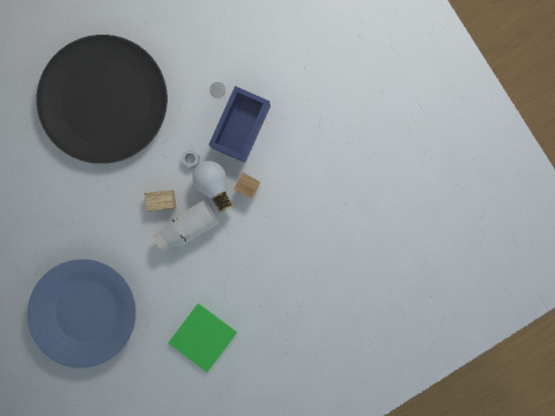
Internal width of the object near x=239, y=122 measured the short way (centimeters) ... 4 centimeters
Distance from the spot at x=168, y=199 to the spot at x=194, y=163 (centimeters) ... 7 centimeters
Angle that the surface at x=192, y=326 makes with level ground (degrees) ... 0°
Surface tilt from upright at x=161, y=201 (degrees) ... 90°
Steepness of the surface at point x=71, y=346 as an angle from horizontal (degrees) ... 25°
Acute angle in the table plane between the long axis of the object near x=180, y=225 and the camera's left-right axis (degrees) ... 31°
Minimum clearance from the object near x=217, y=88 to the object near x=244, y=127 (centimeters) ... 2 centimeters
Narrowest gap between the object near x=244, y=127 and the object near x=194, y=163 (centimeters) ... 2 centimeters
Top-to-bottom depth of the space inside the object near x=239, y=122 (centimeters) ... 3 centimeters
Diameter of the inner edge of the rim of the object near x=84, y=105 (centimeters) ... 20 centimeters
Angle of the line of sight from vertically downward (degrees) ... 3°
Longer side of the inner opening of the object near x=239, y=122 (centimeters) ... 9 centimeters
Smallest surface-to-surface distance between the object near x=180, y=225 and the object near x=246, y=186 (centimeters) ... 5 centimeters
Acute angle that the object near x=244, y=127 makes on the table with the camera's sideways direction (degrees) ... 66°
